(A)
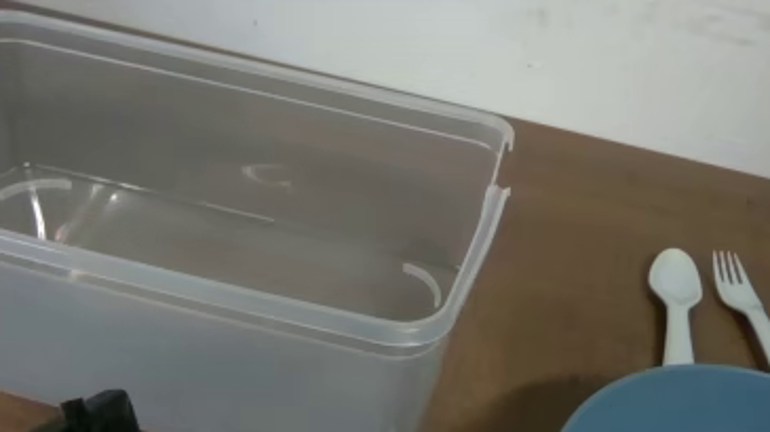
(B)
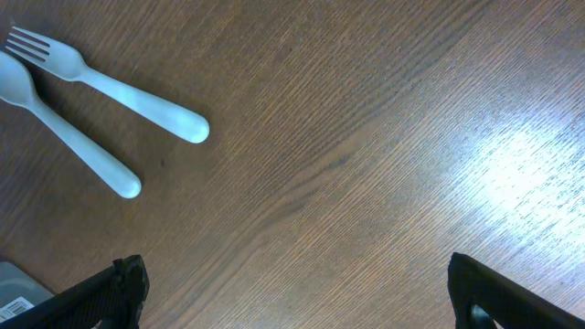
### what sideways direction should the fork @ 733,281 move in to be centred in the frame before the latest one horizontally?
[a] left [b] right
[a] left

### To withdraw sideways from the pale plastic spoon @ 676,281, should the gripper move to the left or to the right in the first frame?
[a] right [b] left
[b] left

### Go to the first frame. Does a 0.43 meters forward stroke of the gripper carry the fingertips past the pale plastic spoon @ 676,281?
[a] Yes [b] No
[a] Yes

